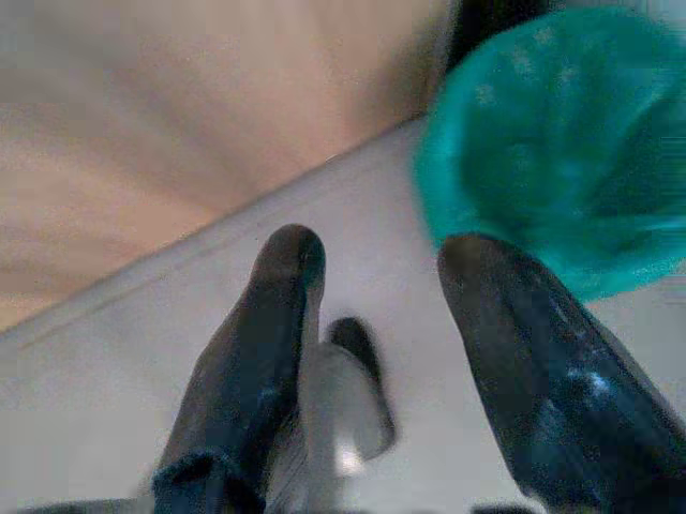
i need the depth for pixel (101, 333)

~67.6 centimetres

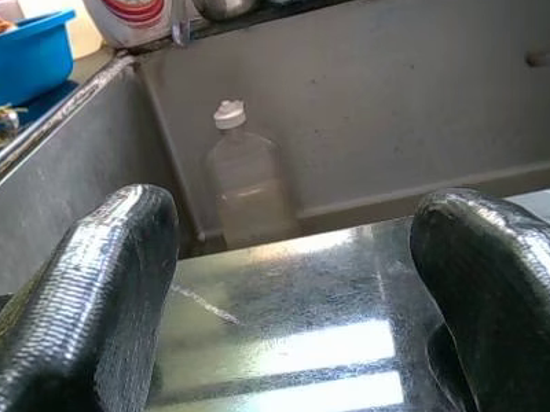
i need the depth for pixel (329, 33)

~52.3 centimetres

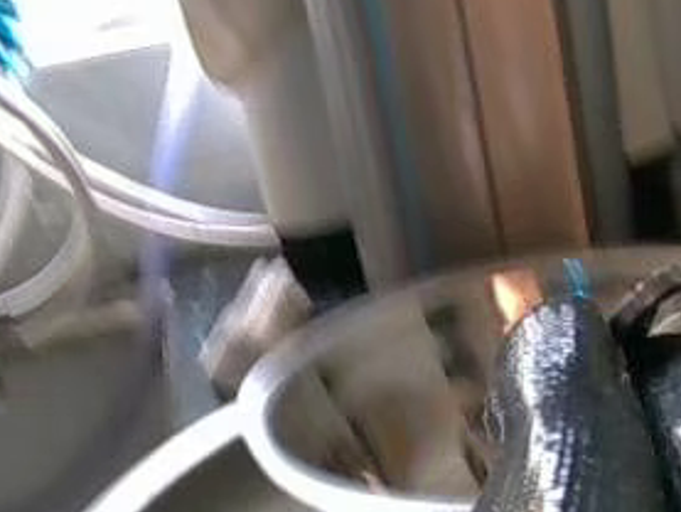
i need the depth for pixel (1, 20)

~41.6 centimetres

